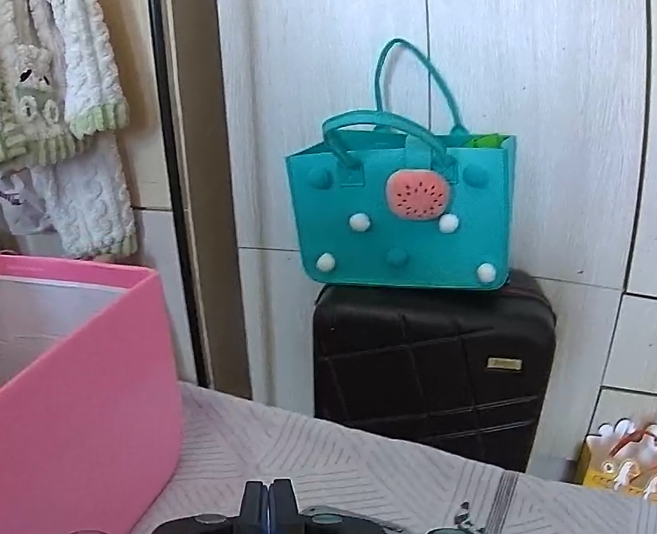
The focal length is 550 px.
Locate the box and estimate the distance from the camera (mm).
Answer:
(10, 450), 163 mm

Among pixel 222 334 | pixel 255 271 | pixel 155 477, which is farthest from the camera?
pixel 222 334

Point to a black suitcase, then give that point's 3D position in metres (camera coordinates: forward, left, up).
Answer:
(431, 368), at (0.775, -0.146, -0.139)

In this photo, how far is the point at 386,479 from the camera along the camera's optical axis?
275mm

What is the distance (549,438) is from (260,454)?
0.91 metres

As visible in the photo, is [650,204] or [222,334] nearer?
[650,204]

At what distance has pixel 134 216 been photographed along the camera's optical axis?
122.9 centimetres

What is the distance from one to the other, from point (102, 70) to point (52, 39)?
12.5 cm

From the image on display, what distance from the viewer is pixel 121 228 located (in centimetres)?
119.3

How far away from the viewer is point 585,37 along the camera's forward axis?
760mm

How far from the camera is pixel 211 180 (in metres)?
1.10

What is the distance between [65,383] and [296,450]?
143mm

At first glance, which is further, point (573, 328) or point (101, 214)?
point (101, 214)

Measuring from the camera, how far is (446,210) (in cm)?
74.0

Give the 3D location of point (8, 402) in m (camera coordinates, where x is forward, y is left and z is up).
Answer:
(0.163, 0.108, -0.042)

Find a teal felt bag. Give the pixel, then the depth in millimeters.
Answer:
(404, 217), 745 millimeters

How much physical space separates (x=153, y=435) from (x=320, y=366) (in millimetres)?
570

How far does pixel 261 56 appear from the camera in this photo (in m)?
0.91

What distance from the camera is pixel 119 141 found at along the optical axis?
116.8cm

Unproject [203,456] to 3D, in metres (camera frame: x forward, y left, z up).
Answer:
(0.289, 0.068, -0.103)
